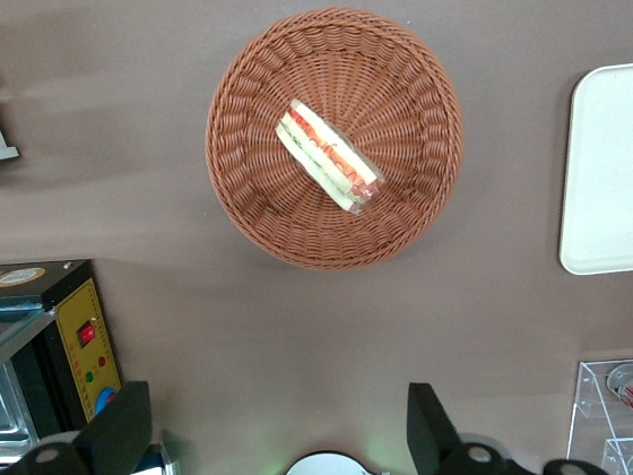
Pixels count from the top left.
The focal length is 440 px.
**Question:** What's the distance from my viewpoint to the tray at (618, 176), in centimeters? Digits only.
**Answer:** 56.2

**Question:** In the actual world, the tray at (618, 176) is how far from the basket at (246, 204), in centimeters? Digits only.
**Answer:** 47.6

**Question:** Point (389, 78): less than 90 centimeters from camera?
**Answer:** yes

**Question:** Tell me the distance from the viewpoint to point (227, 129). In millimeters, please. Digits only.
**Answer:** 513

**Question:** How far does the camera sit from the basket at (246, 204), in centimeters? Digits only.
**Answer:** 54.3

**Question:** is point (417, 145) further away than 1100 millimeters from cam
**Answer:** no

